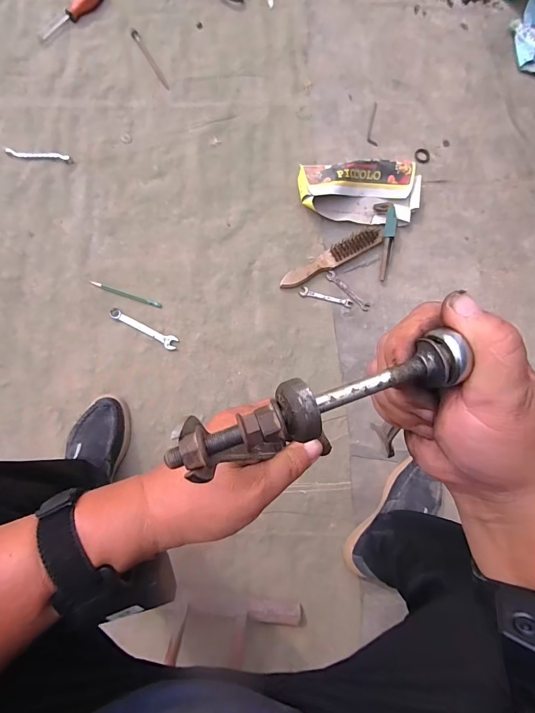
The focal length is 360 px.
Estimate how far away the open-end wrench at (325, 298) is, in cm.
81.0
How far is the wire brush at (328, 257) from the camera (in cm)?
81.6
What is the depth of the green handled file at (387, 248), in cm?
82.9
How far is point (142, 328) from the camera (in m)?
0.77
